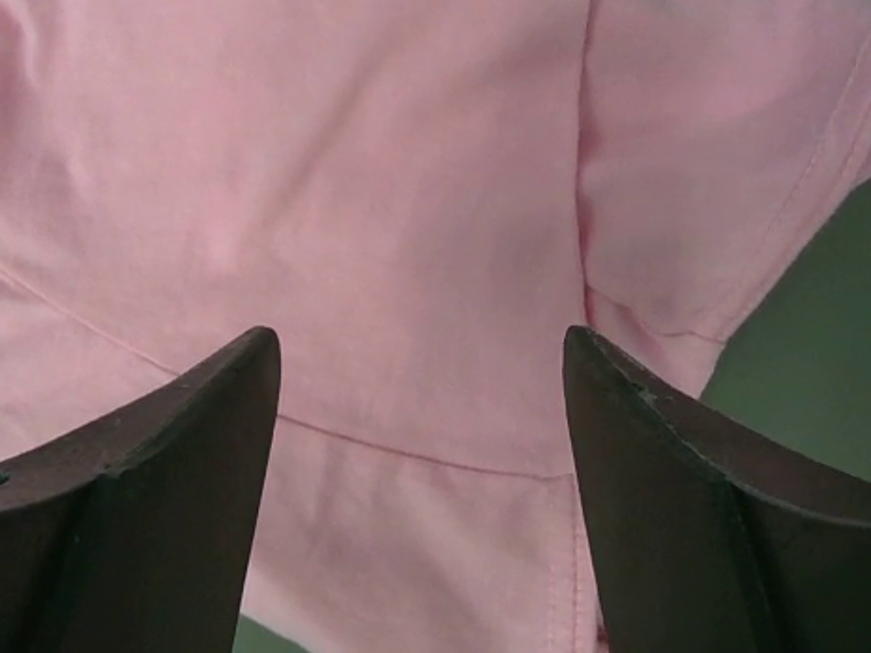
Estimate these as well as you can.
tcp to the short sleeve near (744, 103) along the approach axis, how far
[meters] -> 0.065
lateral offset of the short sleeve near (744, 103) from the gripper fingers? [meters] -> right: 0.082
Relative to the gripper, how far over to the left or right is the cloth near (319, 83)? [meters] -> left: 0.029
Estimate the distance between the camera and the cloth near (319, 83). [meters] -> 0.205
